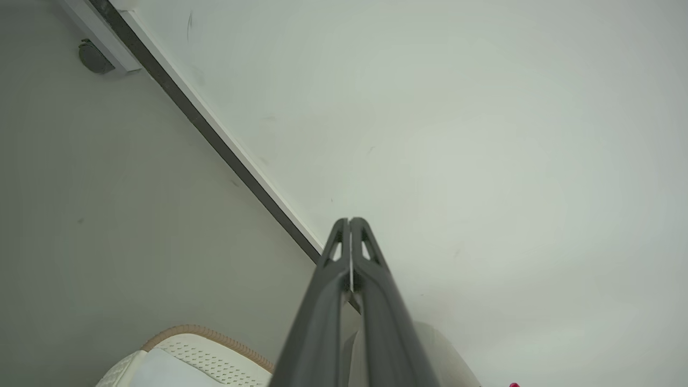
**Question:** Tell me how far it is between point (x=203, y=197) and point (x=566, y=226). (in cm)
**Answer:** 96 cm

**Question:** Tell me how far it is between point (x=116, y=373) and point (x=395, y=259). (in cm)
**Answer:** 71 cm

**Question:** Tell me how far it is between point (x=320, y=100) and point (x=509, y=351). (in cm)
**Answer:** 117 cm

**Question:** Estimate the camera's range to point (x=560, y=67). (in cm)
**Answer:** 52 cm

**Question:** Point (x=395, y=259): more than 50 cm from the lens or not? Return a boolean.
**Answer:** True

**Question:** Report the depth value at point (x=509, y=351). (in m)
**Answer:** 1.02 m

